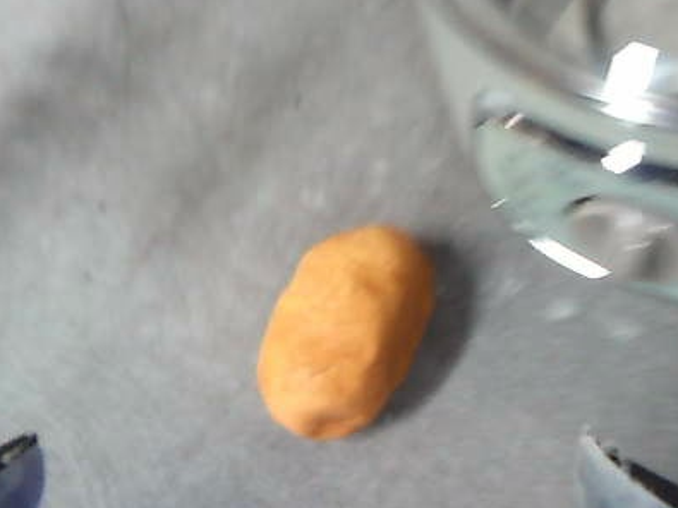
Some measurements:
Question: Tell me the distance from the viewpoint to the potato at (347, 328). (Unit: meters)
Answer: It's roughly 0.287 m from the lens.

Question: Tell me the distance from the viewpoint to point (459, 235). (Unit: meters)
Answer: It's roughly 0.347 m from the lens.

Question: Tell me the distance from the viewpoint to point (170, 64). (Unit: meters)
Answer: It's roughly 0.451 m from the lens.

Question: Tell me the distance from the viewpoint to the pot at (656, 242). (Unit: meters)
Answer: It's roughly 0.216 m from the lens.

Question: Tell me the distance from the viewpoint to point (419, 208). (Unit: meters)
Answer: It's roughly 0.359 m from the lens.

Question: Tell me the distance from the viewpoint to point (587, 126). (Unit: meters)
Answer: It's roughly 0.201 m from the lens.

